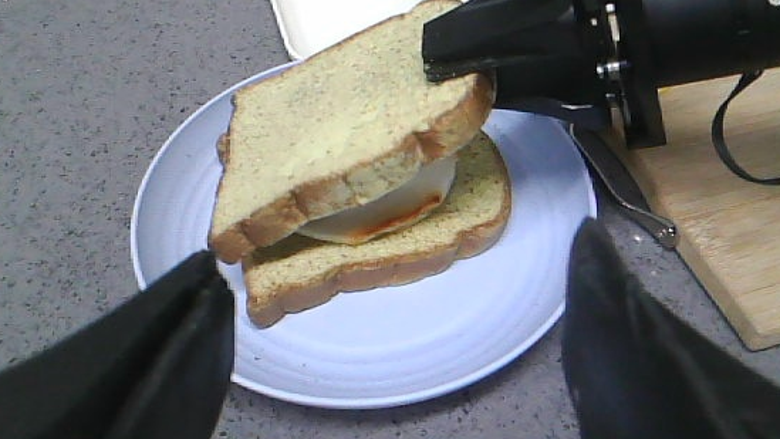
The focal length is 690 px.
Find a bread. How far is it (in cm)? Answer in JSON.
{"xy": [296, 273], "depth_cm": 31.6}
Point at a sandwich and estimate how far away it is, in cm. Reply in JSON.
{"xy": [363, 181], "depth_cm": 29.1}
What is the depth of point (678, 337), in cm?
8.5
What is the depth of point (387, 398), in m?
0.273
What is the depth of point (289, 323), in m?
0.320
